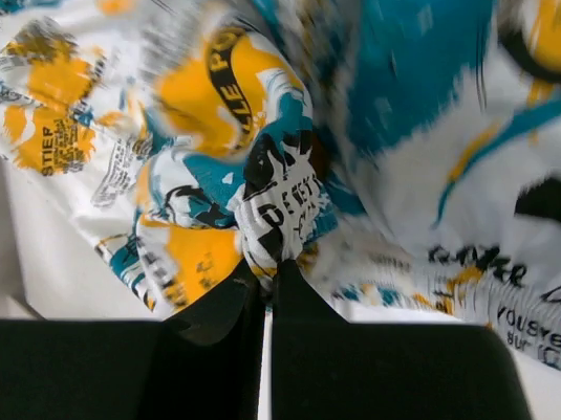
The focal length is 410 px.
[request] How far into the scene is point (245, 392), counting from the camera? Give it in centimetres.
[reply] around 6.4 cm
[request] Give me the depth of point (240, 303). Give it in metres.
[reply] around 0.090 m
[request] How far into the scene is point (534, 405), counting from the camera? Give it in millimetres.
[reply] around 193 mm
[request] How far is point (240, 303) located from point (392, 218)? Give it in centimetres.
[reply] around 12.6 cm
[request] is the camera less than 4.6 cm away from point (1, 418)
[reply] yes
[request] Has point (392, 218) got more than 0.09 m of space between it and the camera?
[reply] yes
